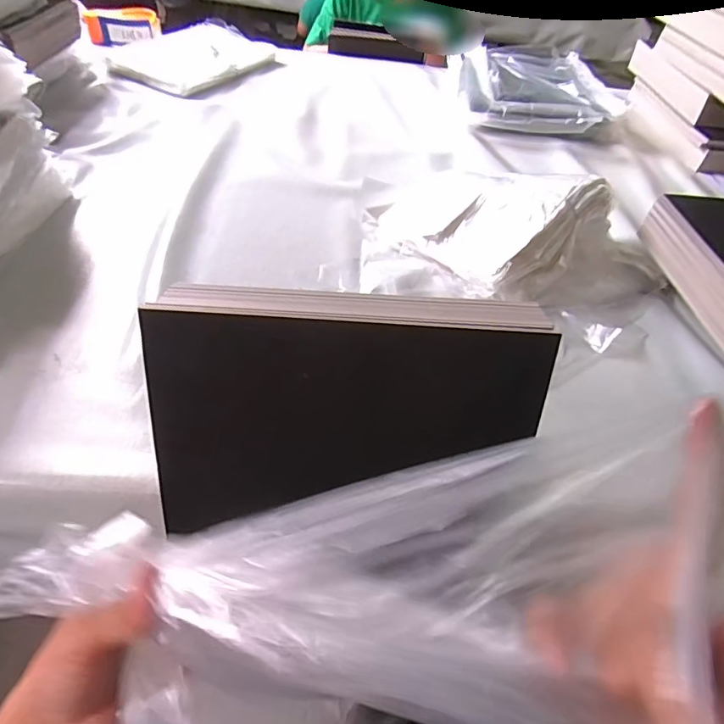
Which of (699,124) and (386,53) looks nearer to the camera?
(699,124)

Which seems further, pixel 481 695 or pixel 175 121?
pixel 175 121

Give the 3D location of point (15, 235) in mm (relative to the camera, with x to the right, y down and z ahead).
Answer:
(-414, -152, 579)

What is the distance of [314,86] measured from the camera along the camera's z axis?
3.445ft

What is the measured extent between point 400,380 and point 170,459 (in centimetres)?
16.3

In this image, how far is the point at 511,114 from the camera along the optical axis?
3.078 ft

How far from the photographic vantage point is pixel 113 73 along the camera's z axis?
99.6cm

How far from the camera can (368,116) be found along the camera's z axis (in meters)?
0.983

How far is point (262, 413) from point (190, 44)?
3.354 feet

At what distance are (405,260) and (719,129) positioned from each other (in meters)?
0.745

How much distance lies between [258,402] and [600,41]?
2.569m

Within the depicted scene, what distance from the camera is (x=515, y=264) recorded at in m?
0.614

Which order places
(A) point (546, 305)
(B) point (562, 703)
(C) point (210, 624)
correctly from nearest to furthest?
(B) point (562, 703), (C) point (210, 624), (A) point (546, 305)

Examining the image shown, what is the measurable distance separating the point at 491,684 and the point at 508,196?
0.616 m

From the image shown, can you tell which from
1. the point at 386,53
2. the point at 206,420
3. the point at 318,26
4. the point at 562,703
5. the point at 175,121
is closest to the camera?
the point at 562,703

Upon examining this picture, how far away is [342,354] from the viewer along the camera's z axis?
320 mm

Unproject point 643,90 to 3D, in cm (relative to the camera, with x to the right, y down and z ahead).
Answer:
(64.1, -61.8, 110.2)

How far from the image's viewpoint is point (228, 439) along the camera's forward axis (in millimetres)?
328

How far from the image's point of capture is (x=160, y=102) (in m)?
0.933

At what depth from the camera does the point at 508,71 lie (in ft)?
3.456

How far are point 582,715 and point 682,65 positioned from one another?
1.234m

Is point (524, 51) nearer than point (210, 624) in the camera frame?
No

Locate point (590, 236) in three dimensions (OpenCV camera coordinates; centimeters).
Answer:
(31.1, -17.0, 66.0)
